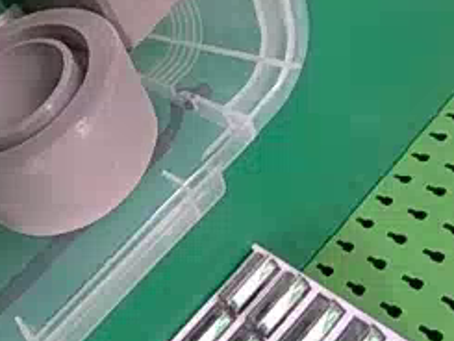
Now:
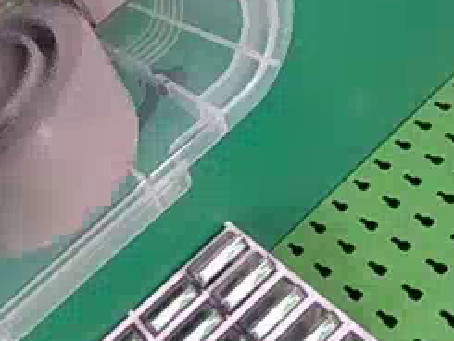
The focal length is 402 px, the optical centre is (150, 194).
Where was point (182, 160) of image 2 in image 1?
[215, 166]
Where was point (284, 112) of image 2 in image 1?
[299, 131]
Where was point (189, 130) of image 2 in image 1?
[219, 138]
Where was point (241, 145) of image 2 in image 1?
[261, 166]
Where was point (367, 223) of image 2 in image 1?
[396, 237]
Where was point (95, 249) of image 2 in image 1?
[140, 255]
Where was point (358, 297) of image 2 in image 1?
[397, 314]
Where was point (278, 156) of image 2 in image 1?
[298, 176]
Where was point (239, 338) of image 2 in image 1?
out of view
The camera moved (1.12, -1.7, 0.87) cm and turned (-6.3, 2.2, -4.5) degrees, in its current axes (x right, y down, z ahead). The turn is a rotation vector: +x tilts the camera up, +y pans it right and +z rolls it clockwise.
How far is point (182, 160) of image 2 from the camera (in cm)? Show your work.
Match in image 1: (215, 166)
Lens distortion: small
With the camera's turn undone = (215, 166) rotated by (6.3, -2.2, 4.5) degrees = (204, 126)
Parallax in y = 126 - 160 = -34 px
Pixels from centre = 126 - 194 = -68 px
Depth = (focal length · move down - pixels from centre · move ahead) / parallax = (402 · (-1.7) - (-68) · 0.87) / (-34) = (-683.4 - (-59.16)) / (-34) = -624.24 / (-34) = 18.4 cm
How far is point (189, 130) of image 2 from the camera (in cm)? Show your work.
Match in image 1: (219, 138)
Lens distortion: small
With the camera's turn undone = (219, 138) rotated by (6.3, -2.2, 4.5) degrees = (210, 98)
Parallax in y = 98 - 130 = -32 px
Pixels from centre = 98 - 194 = -96 px
Depth = (focal length · move down - pixels from centre · move ahead) / parallax = (402 · (-1.7) - (-96) · 0.87) / (-32) = (-683.4 - (-83.52)) / (-32) = -599.88 / (-32) = 18.7 cm
